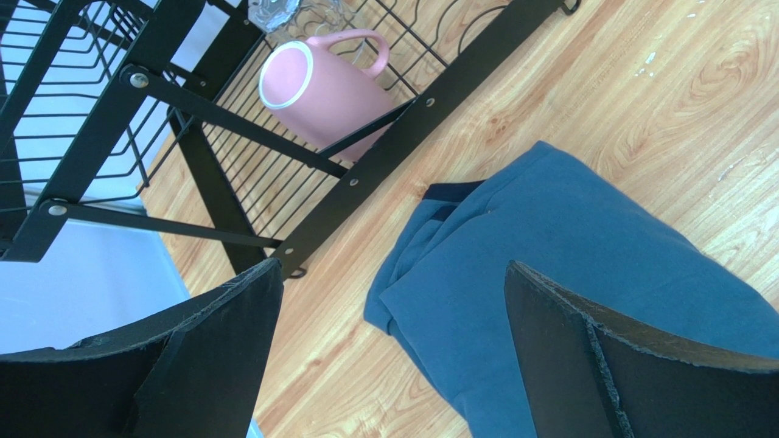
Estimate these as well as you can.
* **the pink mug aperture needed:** 10.0 cm
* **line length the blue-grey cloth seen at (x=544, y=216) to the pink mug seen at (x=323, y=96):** 19.2 cm
